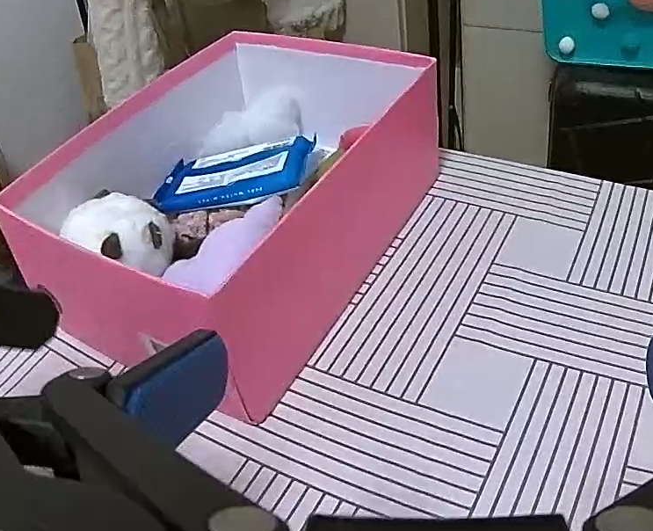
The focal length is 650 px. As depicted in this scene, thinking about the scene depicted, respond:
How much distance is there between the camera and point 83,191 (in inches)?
18.19

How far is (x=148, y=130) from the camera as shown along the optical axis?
0.507m

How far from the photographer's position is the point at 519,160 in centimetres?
129.4

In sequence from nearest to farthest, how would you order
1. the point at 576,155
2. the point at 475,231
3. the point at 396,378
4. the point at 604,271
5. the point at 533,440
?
the point at 533,440
the point at 396,378
the point at 604,271
the point at 475,231
the point at 576,155

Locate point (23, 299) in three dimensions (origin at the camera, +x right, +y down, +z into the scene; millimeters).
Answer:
(-91, 12, 181)

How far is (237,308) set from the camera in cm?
32.6

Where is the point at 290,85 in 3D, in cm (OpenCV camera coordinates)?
(-3.4, -15.6, 56.4)

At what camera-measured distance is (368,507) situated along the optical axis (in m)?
0.330

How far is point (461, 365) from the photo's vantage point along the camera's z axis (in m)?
0.394

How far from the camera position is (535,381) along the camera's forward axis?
0.375 metres

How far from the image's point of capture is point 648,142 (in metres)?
0.910

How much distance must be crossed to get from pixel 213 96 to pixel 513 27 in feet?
2.502

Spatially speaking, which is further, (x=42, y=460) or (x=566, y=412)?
(x=566, y=412)

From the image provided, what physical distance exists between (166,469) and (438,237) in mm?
429

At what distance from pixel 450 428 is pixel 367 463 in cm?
5.1

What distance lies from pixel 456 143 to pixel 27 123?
41.56 inches

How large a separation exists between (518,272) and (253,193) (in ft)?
0.650

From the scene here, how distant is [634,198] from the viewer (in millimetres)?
490

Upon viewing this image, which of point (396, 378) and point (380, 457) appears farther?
point (396, 378)

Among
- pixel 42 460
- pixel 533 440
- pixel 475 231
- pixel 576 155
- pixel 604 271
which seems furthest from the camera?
pixel 576 155

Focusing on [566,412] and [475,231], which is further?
[475,231]

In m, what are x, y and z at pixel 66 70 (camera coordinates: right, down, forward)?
(-0.690, -0.478, 1.559)

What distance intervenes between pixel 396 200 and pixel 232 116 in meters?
0.169
